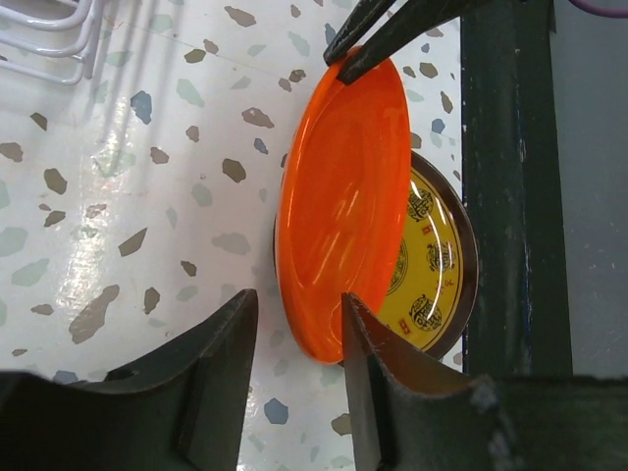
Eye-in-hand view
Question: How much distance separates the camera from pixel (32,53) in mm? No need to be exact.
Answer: about 196 mm

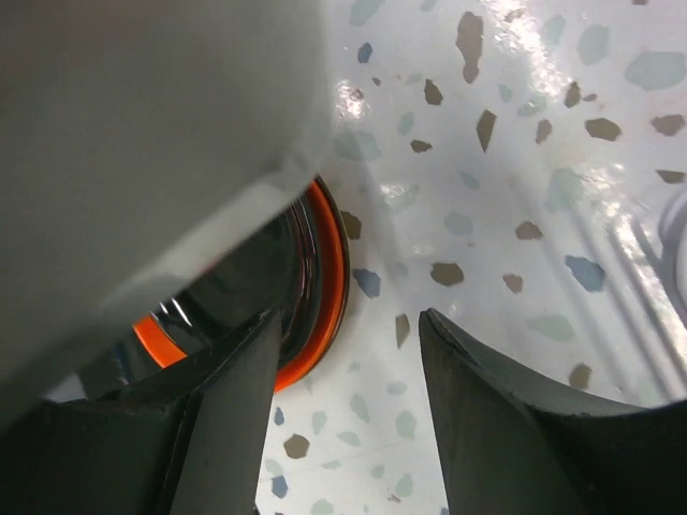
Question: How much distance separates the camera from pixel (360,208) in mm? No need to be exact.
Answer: about 222 mm

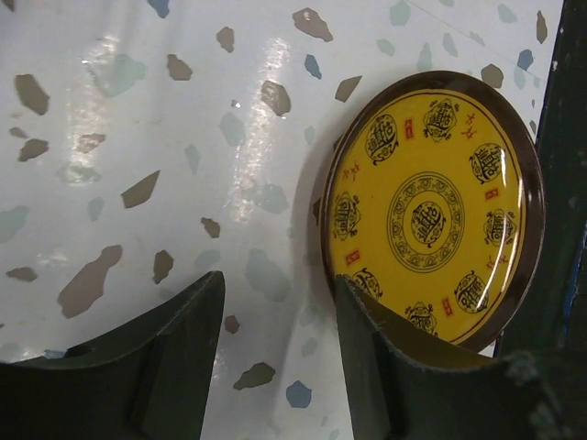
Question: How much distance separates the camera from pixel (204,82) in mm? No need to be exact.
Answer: about 146 mm

